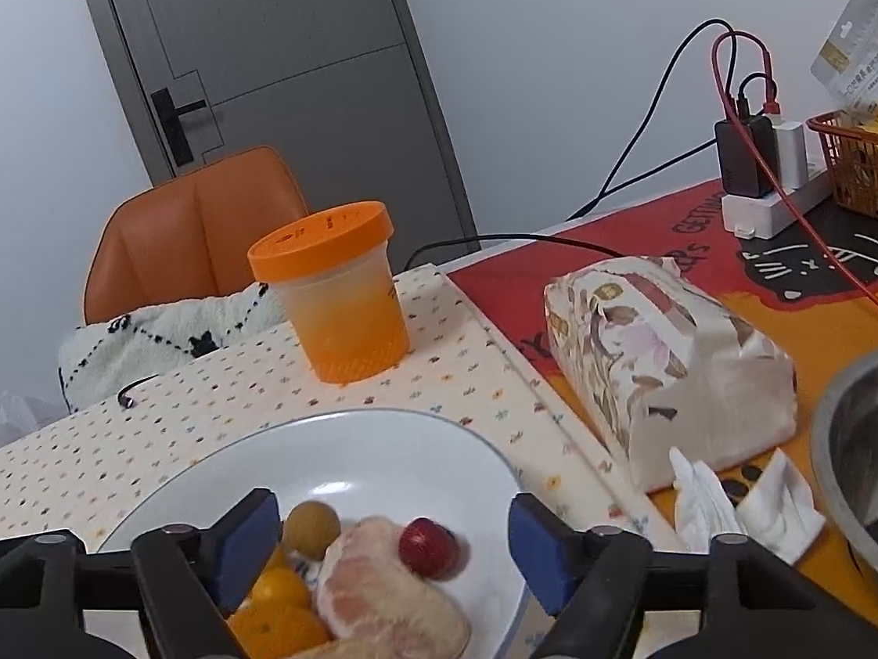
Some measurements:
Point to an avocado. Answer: I can't spot any avocado.
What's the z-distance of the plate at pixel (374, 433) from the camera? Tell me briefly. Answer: About 277 mm.
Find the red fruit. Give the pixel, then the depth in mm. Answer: (429, 548), 210 mm
